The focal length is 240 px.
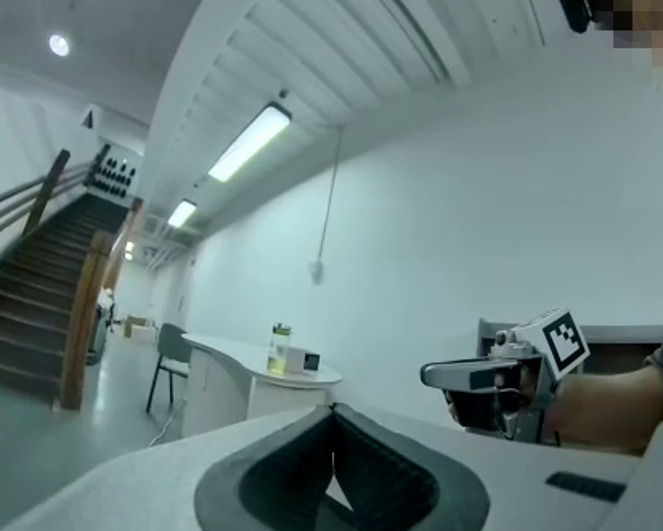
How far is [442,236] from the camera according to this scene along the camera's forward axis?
1065 millimetres

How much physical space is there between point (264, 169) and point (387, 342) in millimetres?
2373

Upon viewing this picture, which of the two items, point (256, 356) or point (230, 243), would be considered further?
point (230, 243)

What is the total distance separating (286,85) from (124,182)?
21.926 feet

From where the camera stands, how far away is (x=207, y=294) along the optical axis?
2.928 metres

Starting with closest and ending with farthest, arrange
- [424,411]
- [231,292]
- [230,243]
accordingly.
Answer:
[424,411] → [231,292] → [230,243]

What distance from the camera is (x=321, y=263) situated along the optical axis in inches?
61.96

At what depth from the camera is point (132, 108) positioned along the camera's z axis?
163.87 inches

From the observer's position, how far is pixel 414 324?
1020 millimetres

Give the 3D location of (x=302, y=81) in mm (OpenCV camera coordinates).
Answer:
(-199, -1360, 1557)

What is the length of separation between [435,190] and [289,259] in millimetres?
1136

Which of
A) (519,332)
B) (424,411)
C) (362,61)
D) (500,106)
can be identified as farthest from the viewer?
(362,61)

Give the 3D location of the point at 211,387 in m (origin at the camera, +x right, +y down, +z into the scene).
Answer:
(-0.668, 0.672, 1.156)

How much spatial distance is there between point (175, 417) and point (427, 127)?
9.062 feet

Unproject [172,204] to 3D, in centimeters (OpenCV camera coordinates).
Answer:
(-271.8, -109.6, 368.3)

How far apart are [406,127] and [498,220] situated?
894mm

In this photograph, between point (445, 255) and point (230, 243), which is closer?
point (445, 255)

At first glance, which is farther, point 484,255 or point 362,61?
point 362,61

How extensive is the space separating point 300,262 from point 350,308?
60.4 centimetres

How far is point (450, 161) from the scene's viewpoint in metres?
1.149

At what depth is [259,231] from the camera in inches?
93.50

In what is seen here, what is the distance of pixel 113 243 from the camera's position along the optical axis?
1.401m

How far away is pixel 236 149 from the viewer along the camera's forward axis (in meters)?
1.838
